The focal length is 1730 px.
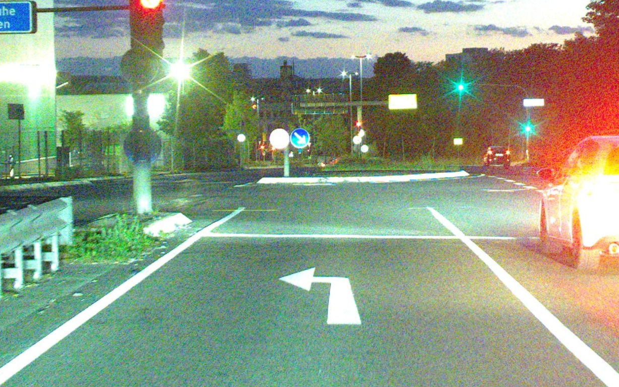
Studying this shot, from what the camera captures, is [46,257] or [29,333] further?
[46,257]

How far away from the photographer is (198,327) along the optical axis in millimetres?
13199

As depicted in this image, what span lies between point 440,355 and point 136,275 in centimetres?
657

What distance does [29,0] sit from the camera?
54.3 meters

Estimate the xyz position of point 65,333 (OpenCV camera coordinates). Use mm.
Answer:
(-1773, 1011, 12637)

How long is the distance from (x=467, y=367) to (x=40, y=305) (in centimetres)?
491

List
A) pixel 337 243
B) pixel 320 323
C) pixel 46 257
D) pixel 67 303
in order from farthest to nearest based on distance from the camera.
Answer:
1. pixel 337 243
2. pixel 46 257
3. pixel 67 303
4. pixel 320 323

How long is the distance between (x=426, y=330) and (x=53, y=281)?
494cm

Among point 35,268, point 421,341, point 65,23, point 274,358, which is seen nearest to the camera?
point 274,358

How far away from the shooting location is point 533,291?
1612 cm

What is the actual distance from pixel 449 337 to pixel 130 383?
3070 millimetres

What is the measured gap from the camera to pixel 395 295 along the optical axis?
15585mm

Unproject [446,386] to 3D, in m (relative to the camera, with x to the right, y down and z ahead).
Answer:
(0.81, 1.14, 10.27)

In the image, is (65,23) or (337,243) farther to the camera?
(65,23)

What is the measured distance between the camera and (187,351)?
11739 mm

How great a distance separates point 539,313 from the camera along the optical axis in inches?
560

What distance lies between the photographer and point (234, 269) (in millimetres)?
18410

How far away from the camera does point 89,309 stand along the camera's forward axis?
47.0 ft

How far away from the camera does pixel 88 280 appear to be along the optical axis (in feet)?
55.2

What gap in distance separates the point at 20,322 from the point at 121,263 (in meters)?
5.41

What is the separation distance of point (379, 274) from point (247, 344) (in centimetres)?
594

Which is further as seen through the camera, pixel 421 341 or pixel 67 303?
pixel 67 303

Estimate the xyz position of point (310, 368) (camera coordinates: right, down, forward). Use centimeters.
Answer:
(1, 109, 1093)
